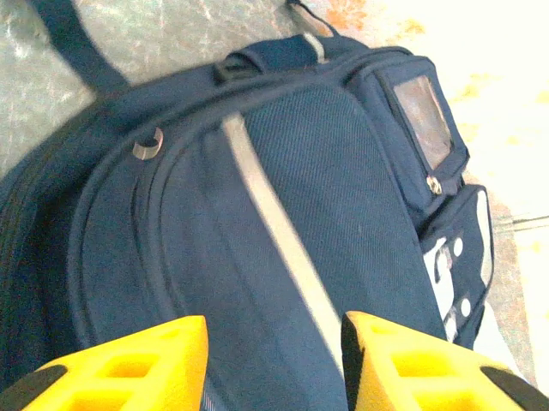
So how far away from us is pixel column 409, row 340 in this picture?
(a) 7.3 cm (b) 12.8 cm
(a)

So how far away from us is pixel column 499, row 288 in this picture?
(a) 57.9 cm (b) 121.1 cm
(a)

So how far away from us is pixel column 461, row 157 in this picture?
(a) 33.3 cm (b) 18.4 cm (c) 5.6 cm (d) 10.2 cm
(a)

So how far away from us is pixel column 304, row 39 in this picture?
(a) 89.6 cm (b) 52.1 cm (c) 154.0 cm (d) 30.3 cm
(d)

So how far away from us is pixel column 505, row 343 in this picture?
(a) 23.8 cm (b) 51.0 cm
(b)

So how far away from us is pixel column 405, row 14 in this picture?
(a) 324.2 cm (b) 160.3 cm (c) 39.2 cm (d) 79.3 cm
(c)

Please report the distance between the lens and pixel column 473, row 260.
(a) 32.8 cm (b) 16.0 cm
(a)

